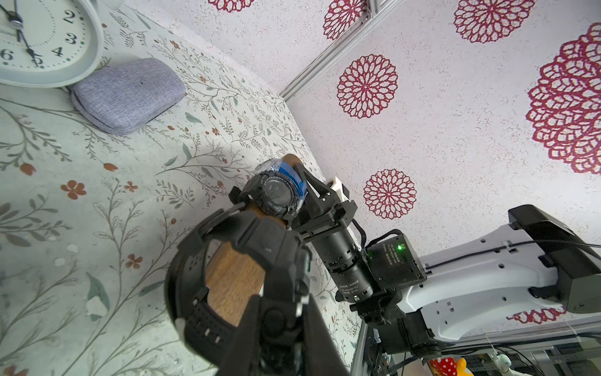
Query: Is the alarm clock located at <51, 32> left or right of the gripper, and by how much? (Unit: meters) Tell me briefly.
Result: Roughly 0.183m to the left for the alarm clock located at <51, 32>.
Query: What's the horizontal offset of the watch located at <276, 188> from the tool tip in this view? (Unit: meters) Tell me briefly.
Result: Should be 0.011m to the left.
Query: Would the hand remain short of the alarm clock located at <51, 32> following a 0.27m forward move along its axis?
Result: No.
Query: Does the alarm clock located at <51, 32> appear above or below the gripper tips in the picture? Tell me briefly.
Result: In the picture, the alarm clock located at <51, 32> is above the gripper tips.
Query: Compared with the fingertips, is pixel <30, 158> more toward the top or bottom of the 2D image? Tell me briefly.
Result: Pixel <30, 158> is nearer the top of the 2D image than the fingertips.
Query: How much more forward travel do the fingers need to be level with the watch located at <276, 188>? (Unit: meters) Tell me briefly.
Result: About 0.144m along the axis.
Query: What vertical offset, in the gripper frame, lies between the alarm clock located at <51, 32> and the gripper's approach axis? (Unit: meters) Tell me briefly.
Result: I'd say 0.115m up.
